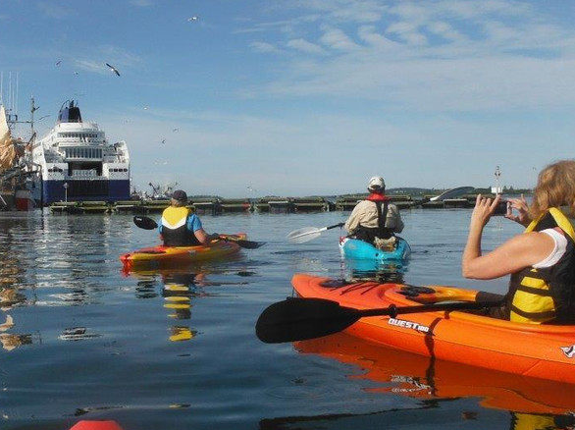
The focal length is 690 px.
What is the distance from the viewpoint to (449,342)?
608cm

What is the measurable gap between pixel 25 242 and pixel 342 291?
17.4 meters

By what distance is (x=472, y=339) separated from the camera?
19.4ft

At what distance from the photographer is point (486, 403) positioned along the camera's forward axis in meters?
5.09

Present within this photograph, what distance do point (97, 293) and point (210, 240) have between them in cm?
427

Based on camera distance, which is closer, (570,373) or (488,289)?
(570,373)

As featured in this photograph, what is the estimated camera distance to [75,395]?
16.5 ft

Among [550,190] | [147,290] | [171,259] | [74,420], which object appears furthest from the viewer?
[171,259]

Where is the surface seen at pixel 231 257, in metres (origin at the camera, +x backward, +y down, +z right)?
(-15.04, 0.94, -1.25)

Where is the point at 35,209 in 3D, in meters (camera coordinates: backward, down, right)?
(-60.58, -0.48, -22.95)

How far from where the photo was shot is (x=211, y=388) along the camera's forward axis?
209 inches

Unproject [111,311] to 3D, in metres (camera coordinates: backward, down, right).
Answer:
(-8.77, 1.26, -2.30)

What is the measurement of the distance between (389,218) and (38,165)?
55.3 m

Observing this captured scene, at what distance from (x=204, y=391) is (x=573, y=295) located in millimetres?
2860

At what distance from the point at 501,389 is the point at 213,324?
137 inches

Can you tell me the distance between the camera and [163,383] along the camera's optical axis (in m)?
5.40

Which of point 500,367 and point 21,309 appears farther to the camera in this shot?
point 21,309

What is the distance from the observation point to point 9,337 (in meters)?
7.06

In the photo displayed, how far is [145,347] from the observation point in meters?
6.74

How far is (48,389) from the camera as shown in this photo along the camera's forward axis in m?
5.18

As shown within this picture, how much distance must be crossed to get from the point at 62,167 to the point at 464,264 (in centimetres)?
5852

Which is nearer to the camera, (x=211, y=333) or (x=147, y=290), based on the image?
(x=211, y=333)

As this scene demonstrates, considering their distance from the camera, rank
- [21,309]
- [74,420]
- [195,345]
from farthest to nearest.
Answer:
[21,309]
[195,345]
[74,420]
